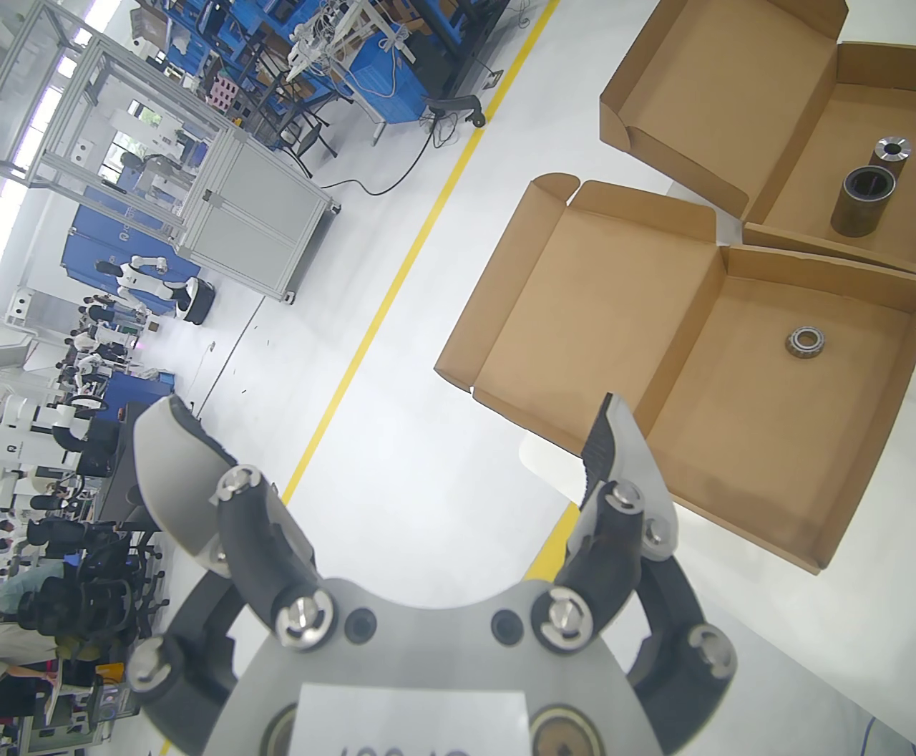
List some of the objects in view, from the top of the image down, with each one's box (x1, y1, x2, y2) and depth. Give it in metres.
1. blue plastic bin: [345, 32, 427, 123], 1.969 m
2. open brown cardboard box: [435, 174, 916, 572], 0.389 m
3. white humanoid robot: [95, 256, 215, 325], 3.912 m
4. black office chair: [77, 535, 170, 638], 2.674 m

